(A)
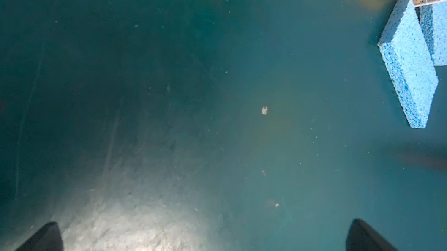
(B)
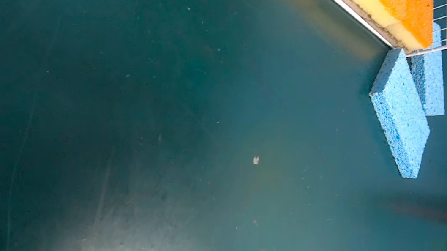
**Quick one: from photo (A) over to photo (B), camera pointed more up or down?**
Up.

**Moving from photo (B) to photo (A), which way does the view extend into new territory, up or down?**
Down.

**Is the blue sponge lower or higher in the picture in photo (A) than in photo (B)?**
Higher.

